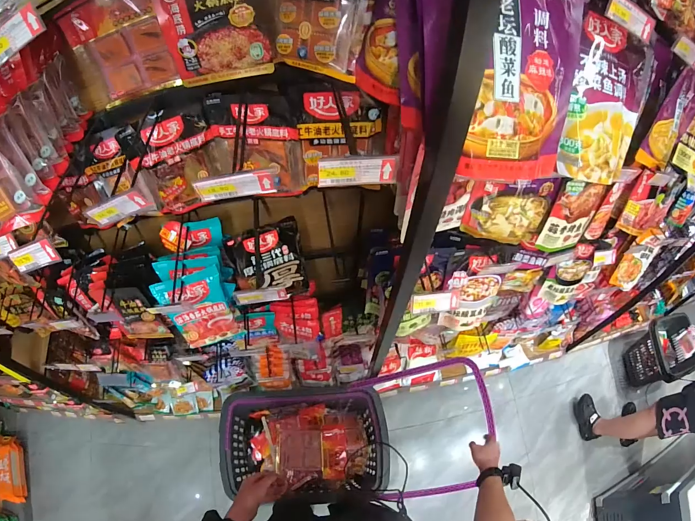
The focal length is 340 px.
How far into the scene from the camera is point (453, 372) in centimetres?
151.3

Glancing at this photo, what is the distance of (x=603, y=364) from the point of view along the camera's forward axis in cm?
149.7

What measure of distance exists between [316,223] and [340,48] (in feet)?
1.864

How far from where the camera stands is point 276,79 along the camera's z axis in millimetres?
565

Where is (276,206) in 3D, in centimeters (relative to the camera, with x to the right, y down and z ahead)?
(-18.9, -14.6, 88.5)

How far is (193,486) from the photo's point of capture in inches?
48.75

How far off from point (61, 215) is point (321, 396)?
101.0 cm

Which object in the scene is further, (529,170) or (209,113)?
(209,113)

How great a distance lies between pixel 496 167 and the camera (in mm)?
373

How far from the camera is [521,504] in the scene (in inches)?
43.17

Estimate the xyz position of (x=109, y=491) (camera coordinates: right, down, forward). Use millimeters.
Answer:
(-1270, 1222, 1153)

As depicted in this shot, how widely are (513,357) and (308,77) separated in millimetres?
1535

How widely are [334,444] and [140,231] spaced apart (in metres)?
0.942

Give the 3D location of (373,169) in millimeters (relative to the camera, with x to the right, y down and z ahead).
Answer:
(33, -114, 413)

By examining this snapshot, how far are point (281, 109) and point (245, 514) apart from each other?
76.3cm

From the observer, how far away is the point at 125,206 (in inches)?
14.71

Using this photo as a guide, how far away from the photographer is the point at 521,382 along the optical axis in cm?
158.0

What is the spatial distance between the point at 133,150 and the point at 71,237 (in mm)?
419

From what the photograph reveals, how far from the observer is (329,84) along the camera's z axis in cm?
55.2
